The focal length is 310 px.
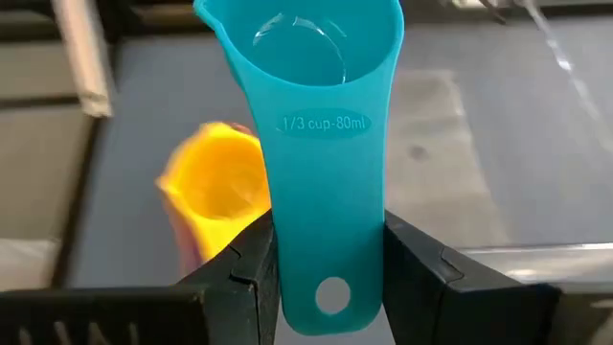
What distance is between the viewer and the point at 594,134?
0.311 metres

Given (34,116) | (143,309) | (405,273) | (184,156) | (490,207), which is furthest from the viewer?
(34,116)

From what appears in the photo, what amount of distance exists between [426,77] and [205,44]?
25.3 centimetres

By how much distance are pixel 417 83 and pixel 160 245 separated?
29.8 cm

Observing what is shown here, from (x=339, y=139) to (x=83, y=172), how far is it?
0.298 meters

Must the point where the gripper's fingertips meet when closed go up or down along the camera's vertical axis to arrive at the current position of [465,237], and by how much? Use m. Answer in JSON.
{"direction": "down", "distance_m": 0.035}

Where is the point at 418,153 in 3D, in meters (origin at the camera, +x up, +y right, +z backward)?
(0.019, 0.108, -0.297)

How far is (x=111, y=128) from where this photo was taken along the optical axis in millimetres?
308

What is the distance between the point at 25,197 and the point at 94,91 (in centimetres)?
11.6

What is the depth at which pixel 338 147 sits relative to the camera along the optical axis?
0.081 m

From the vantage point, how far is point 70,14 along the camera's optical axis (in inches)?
11.61

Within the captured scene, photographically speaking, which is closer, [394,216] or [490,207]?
[394,216]

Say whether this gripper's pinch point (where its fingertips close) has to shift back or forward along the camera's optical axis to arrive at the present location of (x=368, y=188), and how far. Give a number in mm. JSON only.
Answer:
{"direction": "back", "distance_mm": 26}

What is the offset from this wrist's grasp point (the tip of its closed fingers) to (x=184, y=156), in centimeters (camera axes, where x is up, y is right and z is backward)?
(3.1, -9.8, -11.6)

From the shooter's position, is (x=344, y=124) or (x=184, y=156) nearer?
(x=344, y=124)

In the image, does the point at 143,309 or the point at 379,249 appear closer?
the point at 143,309

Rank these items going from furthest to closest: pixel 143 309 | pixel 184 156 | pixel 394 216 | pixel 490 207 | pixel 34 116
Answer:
1. pixel 34 116
2. pixel 490 207
3. pixel 184 156
4. pixel 394 216
5. pixel 143 309

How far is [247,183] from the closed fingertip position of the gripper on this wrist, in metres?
0.145

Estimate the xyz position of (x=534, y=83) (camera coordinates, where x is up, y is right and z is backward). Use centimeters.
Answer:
(9.9, 25.2, -33.9)

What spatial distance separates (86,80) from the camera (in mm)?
304

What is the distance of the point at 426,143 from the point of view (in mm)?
303

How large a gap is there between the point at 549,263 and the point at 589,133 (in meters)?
0.153

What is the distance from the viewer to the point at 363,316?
0.088 meters

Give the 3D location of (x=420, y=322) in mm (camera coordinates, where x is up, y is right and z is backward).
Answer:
(-33, 26, -69)

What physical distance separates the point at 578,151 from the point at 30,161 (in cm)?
52.8

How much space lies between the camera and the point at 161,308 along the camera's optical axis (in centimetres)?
3.4

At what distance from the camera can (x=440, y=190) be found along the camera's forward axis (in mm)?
281
